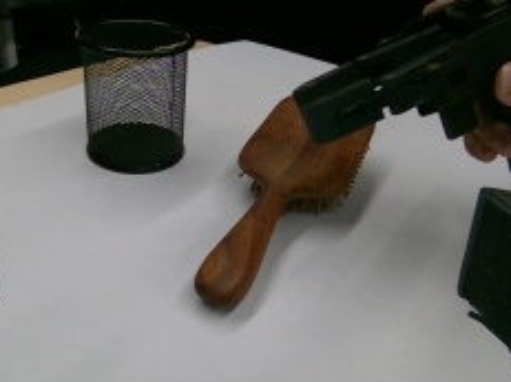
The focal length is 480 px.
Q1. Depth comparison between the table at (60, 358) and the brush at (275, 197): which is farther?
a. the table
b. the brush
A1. b

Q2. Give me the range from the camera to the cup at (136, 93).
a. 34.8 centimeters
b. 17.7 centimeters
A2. a

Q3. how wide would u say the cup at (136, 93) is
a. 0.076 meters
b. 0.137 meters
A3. a

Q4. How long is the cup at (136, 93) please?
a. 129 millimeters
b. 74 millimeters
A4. a

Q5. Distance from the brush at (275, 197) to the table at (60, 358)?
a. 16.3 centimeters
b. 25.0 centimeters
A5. a

